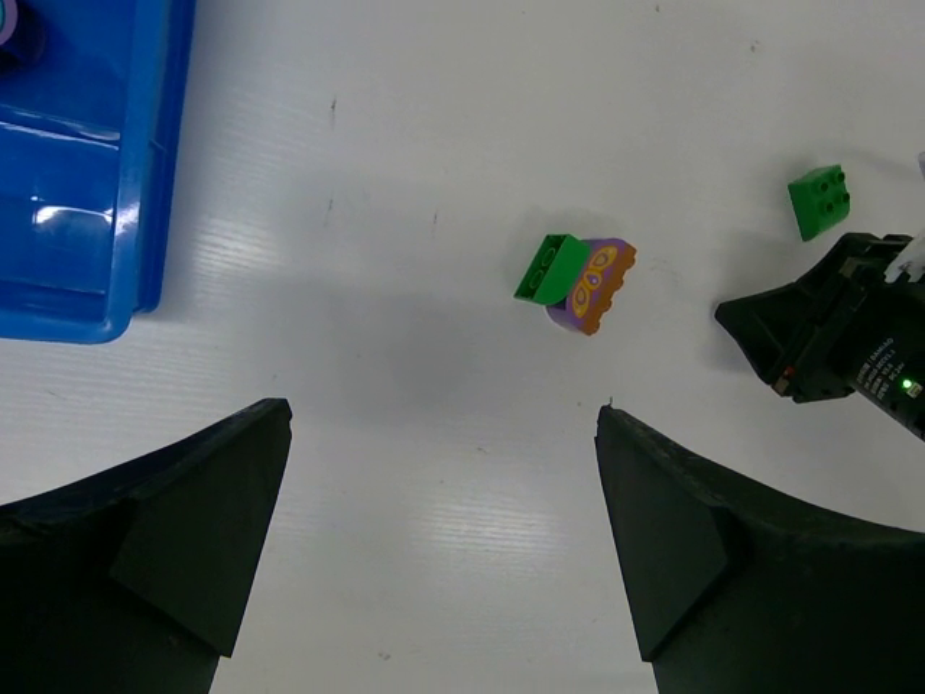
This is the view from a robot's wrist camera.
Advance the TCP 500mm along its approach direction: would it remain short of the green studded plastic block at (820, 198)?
no

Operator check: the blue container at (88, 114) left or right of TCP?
Left for the blue container.

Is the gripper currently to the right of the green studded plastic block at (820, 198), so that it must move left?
no

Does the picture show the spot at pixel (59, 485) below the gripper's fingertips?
Yes.

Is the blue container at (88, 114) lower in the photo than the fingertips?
No.

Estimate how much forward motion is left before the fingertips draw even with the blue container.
Estimated 193mm.

